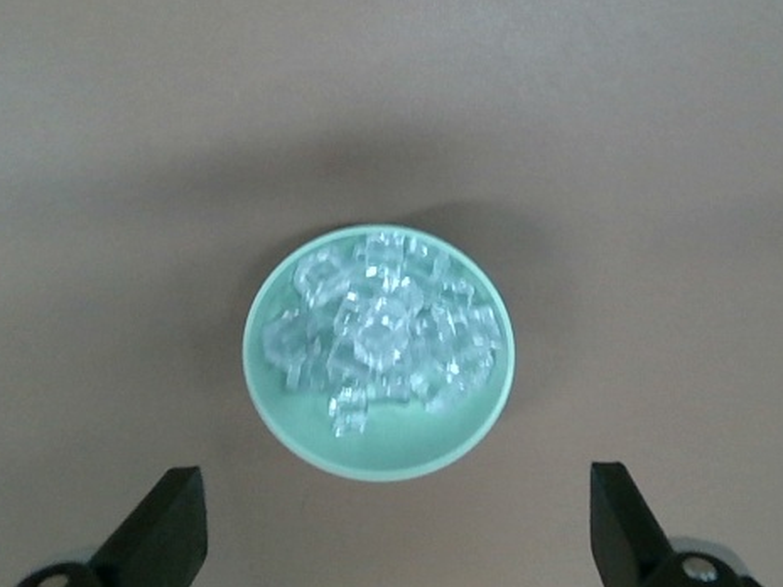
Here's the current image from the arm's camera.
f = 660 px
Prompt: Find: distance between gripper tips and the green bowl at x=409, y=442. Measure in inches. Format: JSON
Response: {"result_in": 7.8}

